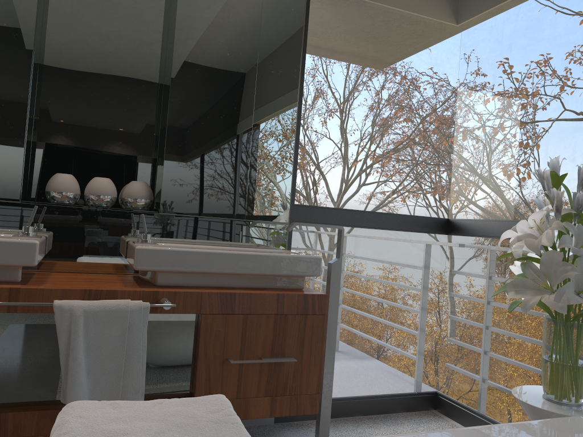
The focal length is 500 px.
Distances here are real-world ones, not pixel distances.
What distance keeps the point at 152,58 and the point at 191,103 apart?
0.37 meters

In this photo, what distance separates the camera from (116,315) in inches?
64.8

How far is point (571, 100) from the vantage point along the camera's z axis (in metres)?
4.30

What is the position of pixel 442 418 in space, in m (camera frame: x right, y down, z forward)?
(0.81, 1.11, 2.72)

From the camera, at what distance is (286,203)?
247cm

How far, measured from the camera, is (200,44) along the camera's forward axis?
2.29 meters

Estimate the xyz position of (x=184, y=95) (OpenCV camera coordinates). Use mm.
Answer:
(-480, -526, 2259)

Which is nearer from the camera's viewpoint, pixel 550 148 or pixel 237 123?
pixel 237 123

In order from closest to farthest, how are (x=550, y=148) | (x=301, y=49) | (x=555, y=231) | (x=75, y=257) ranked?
(x=555, y=231) < (x=75, y=257) < (x=301, y=49) < (x=550, y=148)

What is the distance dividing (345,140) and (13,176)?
22.3m

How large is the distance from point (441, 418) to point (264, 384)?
1279 millimetres

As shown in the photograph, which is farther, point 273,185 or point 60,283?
point 273,185

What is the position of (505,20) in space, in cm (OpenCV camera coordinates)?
(216, -195, 510)

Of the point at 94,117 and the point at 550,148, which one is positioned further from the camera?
the point at 550,148

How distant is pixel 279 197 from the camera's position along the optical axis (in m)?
2.46

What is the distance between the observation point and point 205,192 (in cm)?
230

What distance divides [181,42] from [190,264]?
3.37 feet

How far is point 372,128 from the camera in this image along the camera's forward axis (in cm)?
2312

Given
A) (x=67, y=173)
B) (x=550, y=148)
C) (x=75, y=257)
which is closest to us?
(x=75, y=257)

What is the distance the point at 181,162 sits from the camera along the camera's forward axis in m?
2.26

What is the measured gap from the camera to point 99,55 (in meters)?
2.35

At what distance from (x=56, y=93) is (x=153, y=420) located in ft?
6.17

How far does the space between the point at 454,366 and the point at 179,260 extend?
6257 mm
